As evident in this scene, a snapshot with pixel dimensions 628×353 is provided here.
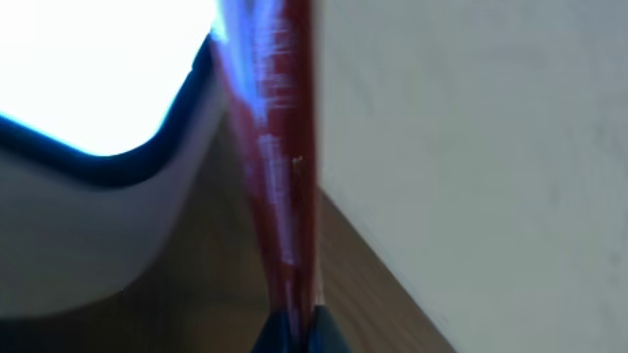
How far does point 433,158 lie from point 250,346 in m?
0.126

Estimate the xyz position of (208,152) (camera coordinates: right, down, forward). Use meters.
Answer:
(-0.045, -0.010, 0.187)

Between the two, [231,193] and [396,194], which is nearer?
[231,193]

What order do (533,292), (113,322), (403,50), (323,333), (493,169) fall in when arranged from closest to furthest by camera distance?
(323,333) → (113,322) → (403,50) → (493,169) → (533,292)

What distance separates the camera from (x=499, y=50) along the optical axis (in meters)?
0.175

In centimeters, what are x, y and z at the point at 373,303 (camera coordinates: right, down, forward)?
(3.8, 8.2, 28.4)

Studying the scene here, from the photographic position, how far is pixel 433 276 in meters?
0.311

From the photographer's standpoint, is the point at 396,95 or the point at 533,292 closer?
the point at 396,95

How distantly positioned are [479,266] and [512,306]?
5.3 cm

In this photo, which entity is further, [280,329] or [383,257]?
[383,257]

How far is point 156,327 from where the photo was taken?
153 mm

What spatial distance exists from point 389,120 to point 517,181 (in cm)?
7.2

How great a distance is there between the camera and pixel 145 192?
0.157 meters

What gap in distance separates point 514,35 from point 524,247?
0.460 ft

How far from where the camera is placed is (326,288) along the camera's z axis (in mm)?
243

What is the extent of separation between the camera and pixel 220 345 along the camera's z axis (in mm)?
176

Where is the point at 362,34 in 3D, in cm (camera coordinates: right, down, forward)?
(2.0, -5.8, 18.4)

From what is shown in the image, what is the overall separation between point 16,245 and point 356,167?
16.7cm

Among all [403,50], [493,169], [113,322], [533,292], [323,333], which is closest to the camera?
[323,333]

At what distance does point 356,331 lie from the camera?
26.0 cm

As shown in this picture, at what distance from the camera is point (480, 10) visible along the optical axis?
16.5 cm

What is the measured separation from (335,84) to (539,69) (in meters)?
0.083

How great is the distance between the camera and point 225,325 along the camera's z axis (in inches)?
7.09
